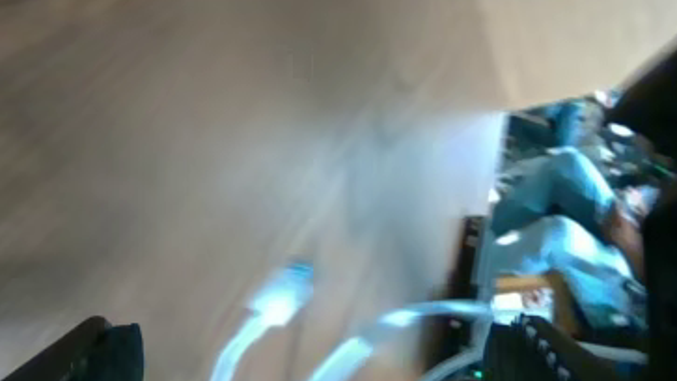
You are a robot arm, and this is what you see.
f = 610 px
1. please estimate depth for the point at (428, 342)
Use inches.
The camera is 20.7 inches from the point at (428, 342).
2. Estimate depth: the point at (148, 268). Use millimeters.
Around 255 millimeters.
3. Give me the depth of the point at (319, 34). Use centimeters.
Around 42.0 centimeters.
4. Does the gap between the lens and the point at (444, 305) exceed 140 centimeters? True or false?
False.
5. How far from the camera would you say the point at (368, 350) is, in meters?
0.428 meters or so.
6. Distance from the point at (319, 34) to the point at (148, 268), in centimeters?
Looks like 22.7 centimeters.
